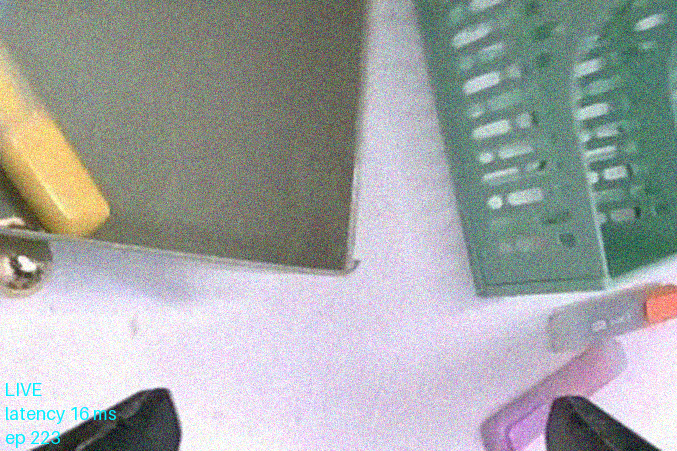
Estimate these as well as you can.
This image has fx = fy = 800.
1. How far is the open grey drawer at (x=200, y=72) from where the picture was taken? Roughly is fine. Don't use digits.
Three hundred thirty-one millimetres
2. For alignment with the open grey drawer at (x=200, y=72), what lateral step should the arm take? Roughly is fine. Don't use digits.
Left seventy-four millimetres
